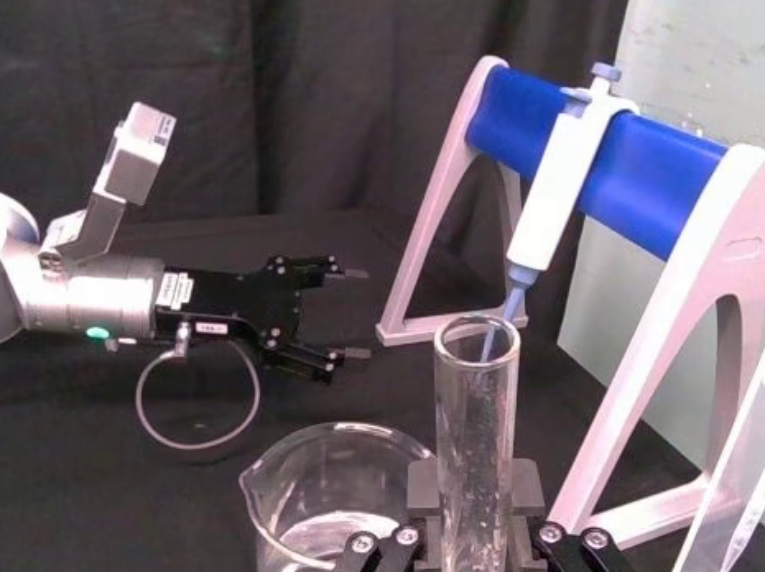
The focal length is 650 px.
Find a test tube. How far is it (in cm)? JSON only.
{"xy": [474, 383], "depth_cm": 12.3}
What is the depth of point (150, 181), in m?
0.353
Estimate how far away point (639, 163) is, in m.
0.391
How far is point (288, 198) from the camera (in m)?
0.903
